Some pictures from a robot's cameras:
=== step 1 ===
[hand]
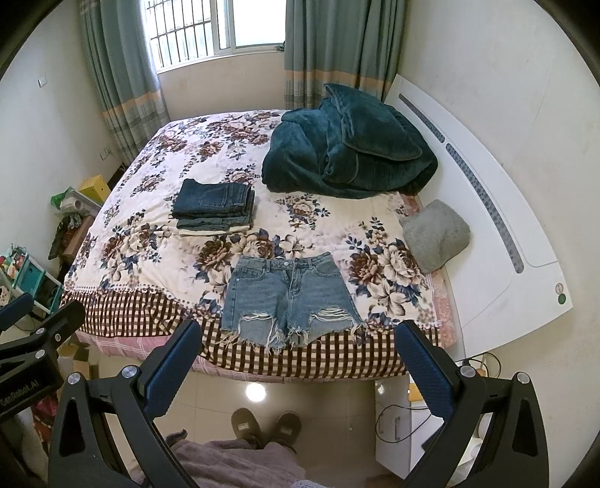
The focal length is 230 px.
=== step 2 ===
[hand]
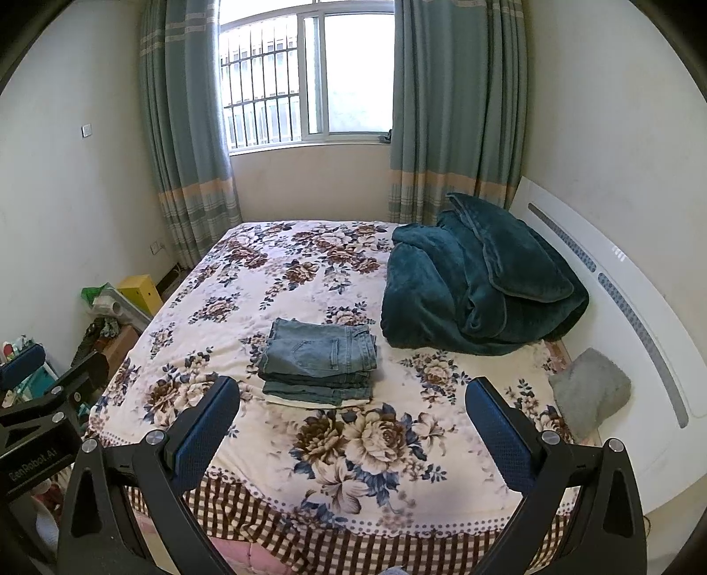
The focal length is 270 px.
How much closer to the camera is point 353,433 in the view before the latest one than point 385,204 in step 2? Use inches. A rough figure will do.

38 inches

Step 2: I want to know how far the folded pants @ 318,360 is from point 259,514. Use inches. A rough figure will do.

19 inches

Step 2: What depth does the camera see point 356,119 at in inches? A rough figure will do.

65 inches

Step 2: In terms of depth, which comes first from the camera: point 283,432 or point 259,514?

point 259,514

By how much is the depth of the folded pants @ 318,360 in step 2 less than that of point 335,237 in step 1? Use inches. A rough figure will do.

8 inches

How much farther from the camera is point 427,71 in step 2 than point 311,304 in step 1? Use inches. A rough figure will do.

16 inches

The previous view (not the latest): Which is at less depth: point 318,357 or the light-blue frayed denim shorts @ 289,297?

point 318,357

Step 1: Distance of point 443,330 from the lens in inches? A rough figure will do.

30 inches

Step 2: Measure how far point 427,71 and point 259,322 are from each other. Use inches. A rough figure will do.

69 inches

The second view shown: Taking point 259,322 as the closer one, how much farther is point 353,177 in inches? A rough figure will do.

28 inches

